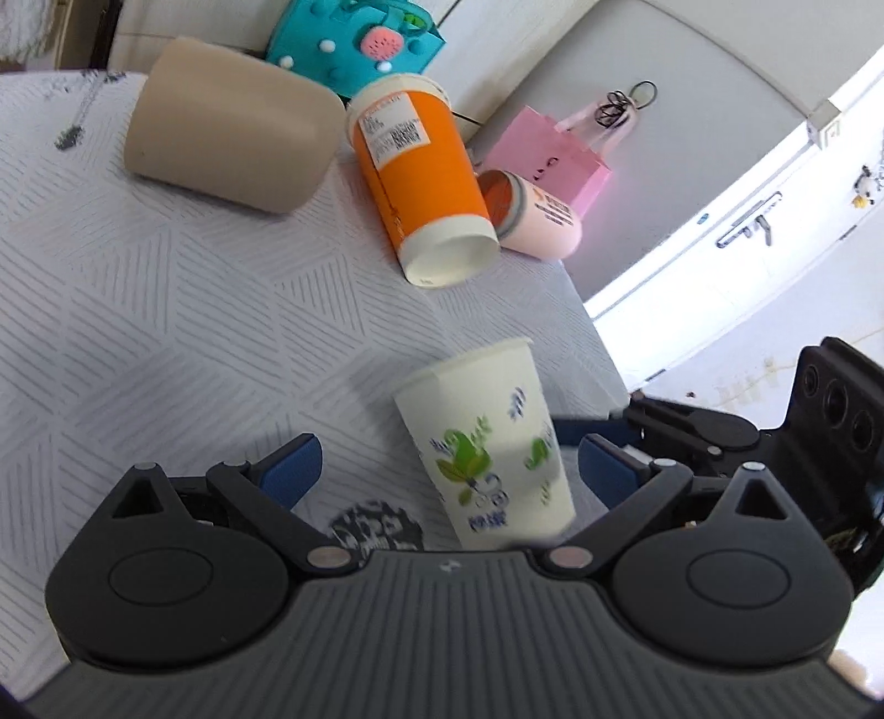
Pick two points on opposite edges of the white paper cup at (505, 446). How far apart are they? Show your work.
Actual span: about 5.3 cm
Edge pixels: (426, 468), (554, 434)
Apparent span = sqrt((554 - 426)^2 + (468 - 434)^2) = 132 px
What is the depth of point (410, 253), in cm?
22.5
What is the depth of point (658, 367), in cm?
155.7
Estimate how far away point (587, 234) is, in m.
0.894
